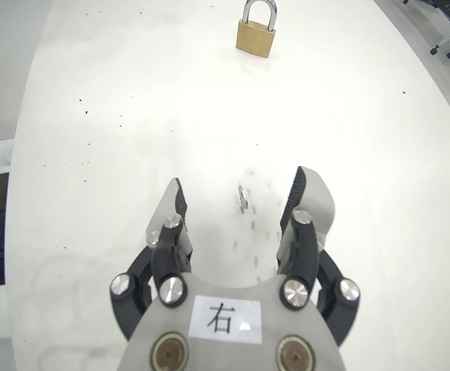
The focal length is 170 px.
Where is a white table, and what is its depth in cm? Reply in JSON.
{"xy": [104, 104], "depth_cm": 18.0}
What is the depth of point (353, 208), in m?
0.160
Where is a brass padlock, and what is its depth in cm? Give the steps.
Pixel: (255, 41)
Endpoints: (238, 24), (274, 29)
Apparent size = sqrt((274 - 238)^2 + (29 - 24)^2) = 36 px
Real size ≈ 4.3 cm
Distance from the camera = focal length * real size / apparent size = 170 * 4.3 / 36 = 20.3 cm
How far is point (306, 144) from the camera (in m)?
0.176
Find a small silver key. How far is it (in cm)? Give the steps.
Pixel: (242, 203)
Endpoints: (241, 186), (244, 210)
Apparent size = sqrt((244 - 241)^2 + (210 - 186)^2) = 24 px
Real size ≈ 2.2 cm
Distance from the camera = focal length * real size / apparent size = 170 * 2.2 / 24 = 15.6 cm
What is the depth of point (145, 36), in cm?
21.4
